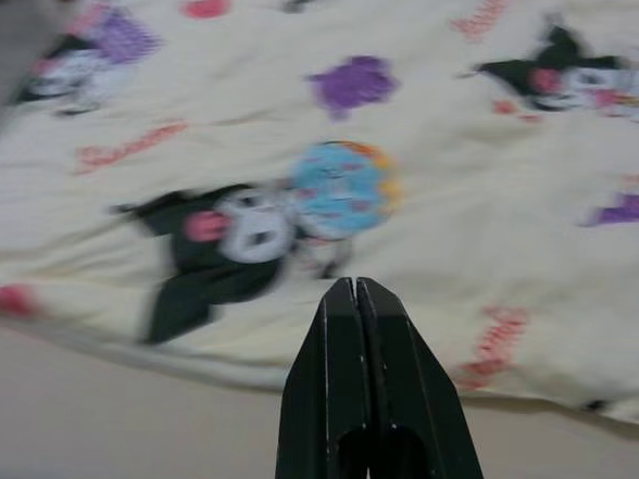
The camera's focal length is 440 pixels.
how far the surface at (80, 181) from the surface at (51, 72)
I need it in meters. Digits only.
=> 0.235
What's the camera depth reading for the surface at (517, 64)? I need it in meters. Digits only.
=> 0.574
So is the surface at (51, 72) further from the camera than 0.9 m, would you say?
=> no
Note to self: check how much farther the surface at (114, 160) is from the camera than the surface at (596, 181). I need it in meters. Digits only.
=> 0.071
